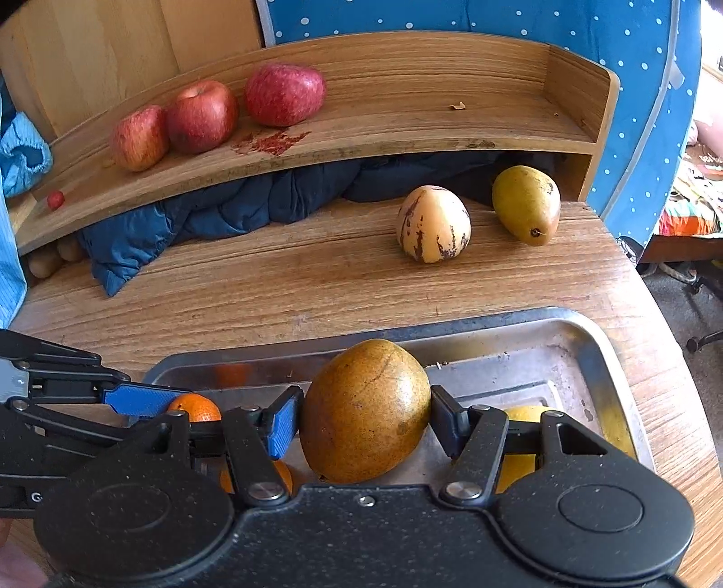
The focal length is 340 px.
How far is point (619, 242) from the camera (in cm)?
39.4
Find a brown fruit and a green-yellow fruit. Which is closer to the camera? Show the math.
Brown fruit: at (365, 415), depth ≈ 11.3 cm
Green-yellow fruit: at (525, 196), depth ≈ 21.2 cm
Compare the depths: 11.3 < 21.2
Closer: brown fruit
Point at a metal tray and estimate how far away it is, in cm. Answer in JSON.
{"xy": [551, 358], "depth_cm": 18.5}
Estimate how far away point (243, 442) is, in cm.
7.3
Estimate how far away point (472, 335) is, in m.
0.187
